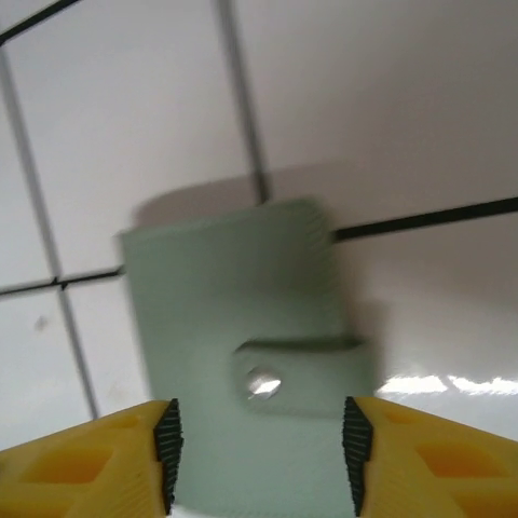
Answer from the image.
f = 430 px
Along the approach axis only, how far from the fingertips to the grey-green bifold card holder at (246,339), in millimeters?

46

